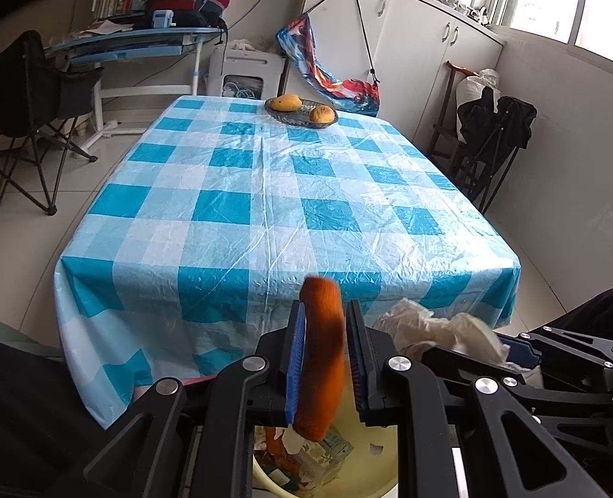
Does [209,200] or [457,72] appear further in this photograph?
[457,72]

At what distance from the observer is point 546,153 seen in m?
0.986

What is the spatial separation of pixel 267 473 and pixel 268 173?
0.455 m

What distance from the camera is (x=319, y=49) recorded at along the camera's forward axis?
1.101m

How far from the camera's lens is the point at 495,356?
0.113 m

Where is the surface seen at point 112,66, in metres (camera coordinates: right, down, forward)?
(-1.102, -0.983, 1.068)

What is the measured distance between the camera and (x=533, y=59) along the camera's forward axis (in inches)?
35.82

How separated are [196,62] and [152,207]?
1219 mm

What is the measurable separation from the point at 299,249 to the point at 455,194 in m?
0.285

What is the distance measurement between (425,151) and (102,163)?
1.750 meters

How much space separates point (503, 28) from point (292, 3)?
1293 mm

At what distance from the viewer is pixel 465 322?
0.432ft

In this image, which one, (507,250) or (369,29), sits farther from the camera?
(369,29)

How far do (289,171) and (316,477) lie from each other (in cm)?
48.0

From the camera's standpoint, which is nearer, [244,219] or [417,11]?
[244,219]

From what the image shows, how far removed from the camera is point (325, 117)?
0.478 meters

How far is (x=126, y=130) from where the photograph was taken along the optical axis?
125.0cm

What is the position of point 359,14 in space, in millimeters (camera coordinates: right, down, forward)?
(231, -1089, 984)

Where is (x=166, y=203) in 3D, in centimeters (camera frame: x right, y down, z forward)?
(-13.5, -4.2, 25.0)

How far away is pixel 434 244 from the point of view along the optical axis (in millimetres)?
282

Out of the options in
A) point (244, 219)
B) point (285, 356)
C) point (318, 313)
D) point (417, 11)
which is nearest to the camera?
point (285, 356)

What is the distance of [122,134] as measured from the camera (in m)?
1.251

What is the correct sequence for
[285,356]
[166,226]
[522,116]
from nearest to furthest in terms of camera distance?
[285,356] < [166,226] < [522,116]
